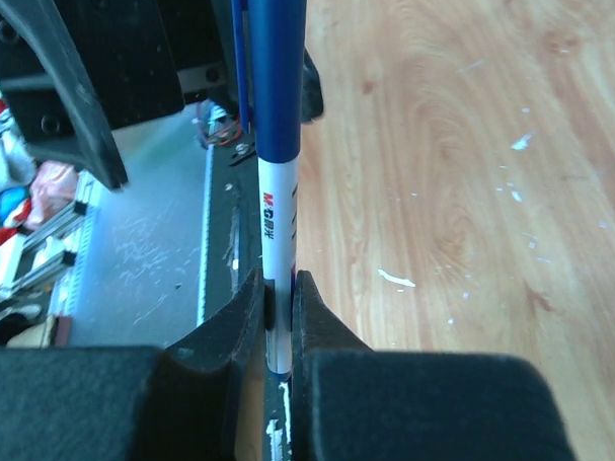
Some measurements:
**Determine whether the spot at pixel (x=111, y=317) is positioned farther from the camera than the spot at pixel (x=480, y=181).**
Yes

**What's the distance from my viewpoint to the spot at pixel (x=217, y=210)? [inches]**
19.5

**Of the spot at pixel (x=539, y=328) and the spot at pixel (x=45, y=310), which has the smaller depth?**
spot at pixel (x=539, y=328)

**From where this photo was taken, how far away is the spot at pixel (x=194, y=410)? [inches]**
1.8

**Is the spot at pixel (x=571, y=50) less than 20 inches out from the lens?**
Yes

